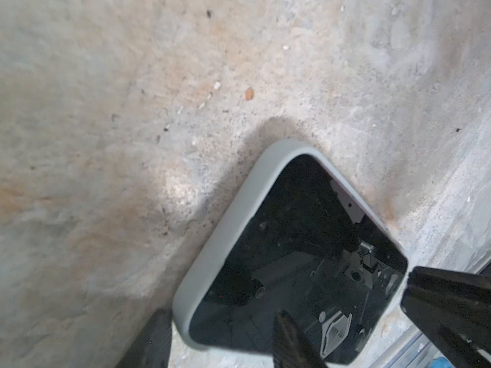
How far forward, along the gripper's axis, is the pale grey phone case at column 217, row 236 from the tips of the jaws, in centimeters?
1.0 cm
